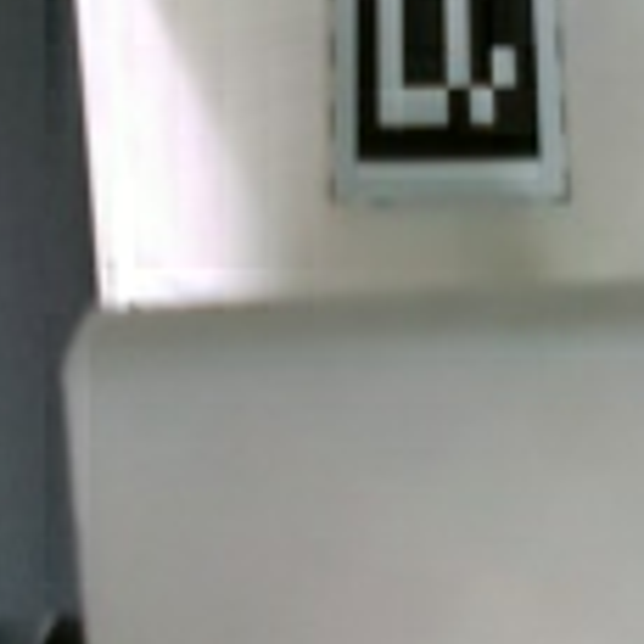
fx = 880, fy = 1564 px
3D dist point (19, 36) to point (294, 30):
3.6 cm
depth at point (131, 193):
11.5 cm
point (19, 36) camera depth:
11.8 cm
